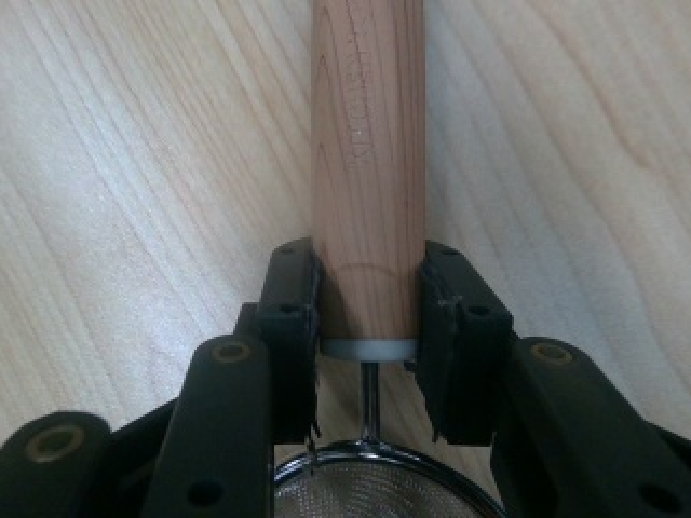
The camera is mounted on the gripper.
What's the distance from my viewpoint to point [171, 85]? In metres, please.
Approx. 0.12 metres

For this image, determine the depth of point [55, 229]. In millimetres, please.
Approx. 113 millimetres

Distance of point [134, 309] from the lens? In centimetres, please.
Approx. 11 centimetres

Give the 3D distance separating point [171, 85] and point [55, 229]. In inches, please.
Approx. 2 inches

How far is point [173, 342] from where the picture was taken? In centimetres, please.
Approx. 12 centimetres

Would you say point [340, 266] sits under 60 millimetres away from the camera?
No

